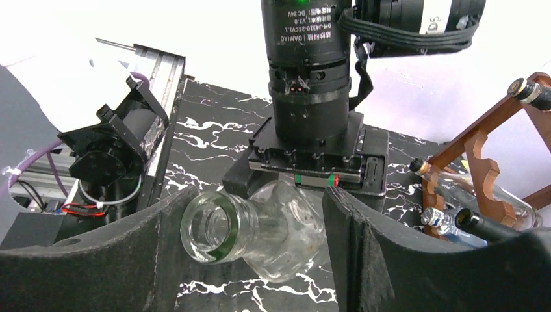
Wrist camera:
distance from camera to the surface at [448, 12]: 0.15 metres
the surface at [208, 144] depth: 0.46 metres
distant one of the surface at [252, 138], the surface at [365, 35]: The surface at [252, 138]
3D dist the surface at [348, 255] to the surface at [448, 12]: 0.14 metres
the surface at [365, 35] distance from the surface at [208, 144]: 0.34 metres
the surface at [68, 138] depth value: 0.25 metres
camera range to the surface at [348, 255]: 0.10 metres
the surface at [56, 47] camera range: 0.21 metres
